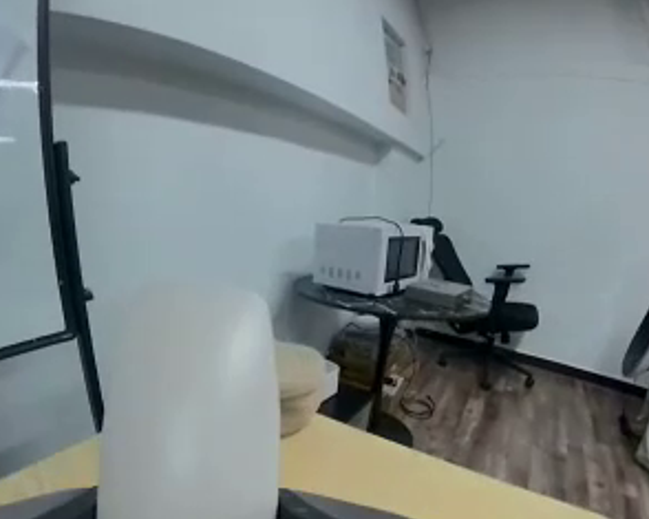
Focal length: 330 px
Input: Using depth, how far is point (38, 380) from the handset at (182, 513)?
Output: 85 cm.
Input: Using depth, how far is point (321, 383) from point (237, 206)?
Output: 91 cm.
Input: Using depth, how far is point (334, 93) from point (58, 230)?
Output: 133 cm.
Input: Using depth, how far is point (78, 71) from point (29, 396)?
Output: 85 cm.
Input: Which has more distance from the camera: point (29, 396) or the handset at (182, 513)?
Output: Point (29, 396).
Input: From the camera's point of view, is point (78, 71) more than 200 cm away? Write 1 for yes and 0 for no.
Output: 0
